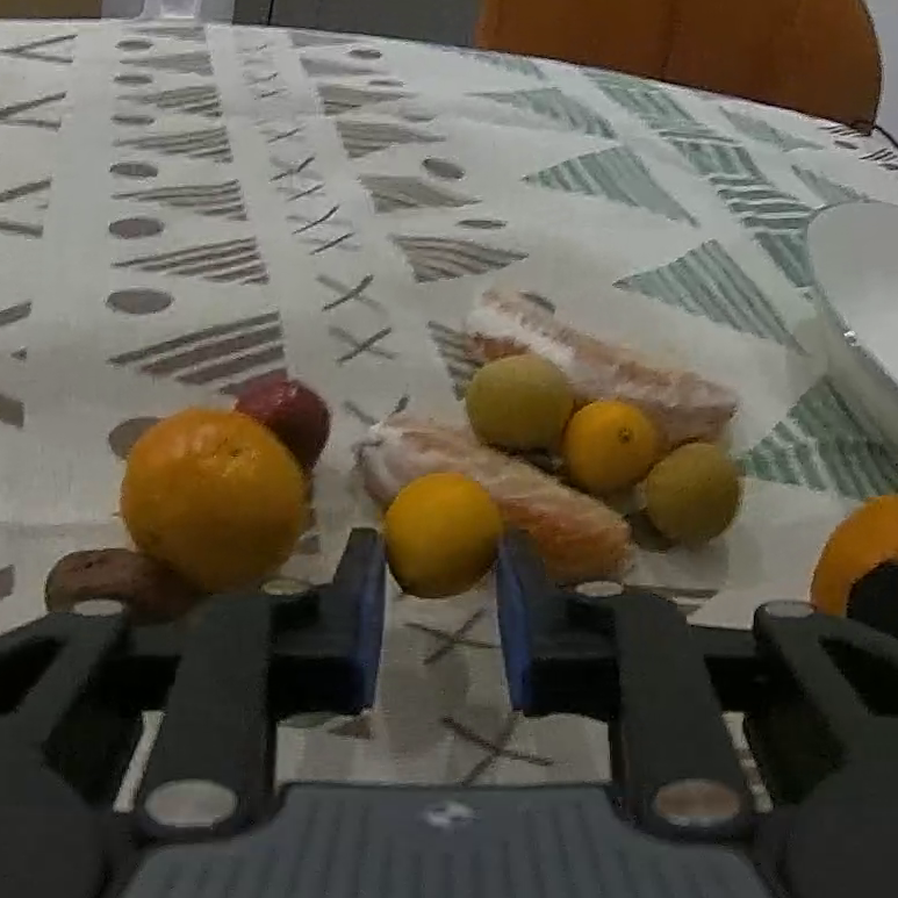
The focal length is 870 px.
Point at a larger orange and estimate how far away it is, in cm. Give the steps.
Pixel: (212, 495)
Endpoints: (135, 444), (293, 548)
Size in the image = sqrt((293 - 135)**2 + (548 - 444)**2) = 189 px
True size ~ 3.9 cm
Depth = focal length * true size / size in the image = 870 * 3.9 / 189 = 18.0 cm
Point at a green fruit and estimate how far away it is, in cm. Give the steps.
Pixel: (522, 401)
Endpoints: (466, 409), (572, 398)
Size in the image = sqrt((572 - 466)**2 + (409 - 398)**2) = 107 px
True size ~ 2.8 cm
Depth = focal length * true size / size in the image = 870 * 2.8 / 107 = 22.8 cm
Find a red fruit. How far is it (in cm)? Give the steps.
Pixel: (277, 401)
Endpoints: (253, 382), (324, 443)
Size in the image = sqrt((324 - 253)**2 + (443 - 382)**2) = 94 px
True size ~ 2.2 cm
Depth = focal length * true size / size in the image = 870 * 2.2 / 94 = 20.4 cm
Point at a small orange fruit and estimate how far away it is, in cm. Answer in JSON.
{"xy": [896, 526], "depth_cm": 15.6}
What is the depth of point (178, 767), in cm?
6.4
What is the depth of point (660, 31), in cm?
79.9
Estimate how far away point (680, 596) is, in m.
0.20
